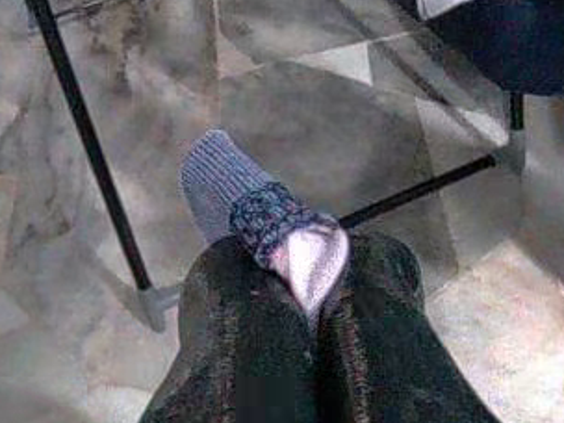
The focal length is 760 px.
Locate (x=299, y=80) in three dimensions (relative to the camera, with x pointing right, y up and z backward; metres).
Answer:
(0.023, 0.179, -1.048)

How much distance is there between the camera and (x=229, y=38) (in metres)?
1.099

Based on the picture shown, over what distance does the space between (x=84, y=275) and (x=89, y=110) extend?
25.7 centimetres

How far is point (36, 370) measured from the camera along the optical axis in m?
0.796

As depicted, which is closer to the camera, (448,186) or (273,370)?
(273,370)

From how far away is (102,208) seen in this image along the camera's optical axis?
0.915 metres

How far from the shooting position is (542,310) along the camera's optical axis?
83.9cm

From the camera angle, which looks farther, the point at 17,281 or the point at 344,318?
the point at 17,281

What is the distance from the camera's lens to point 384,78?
105.5cm

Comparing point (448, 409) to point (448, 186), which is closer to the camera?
point (448, 409)

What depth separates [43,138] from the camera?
3.210ft

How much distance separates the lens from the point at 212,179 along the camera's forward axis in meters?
0.095

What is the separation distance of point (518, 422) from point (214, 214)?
0.743 meters

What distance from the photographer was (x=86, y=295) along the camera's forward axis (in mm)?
846

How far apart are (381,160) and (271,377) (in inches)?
35.73

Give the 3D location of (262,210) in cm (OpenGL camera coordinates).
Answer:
(-0.2, 0.0, -8.6)

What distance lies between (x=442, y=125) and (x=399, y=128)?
0.057 metres

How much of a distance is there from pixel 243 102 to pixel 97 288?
1.077 feet

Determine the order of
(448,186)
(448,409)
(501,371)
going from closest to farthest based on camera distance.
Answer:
1. (448,409)
2. (501,371)
3. (448,186)

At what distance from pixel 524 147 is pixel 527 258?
0.147 meters

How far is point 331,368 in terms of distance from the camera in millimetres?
70

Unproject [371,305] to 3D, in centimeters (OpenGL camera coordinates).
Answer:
(0.9, -0.9, -7.5)

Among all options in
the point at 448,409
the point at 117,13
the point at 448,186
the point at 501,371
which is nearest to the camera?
the point at 448,409
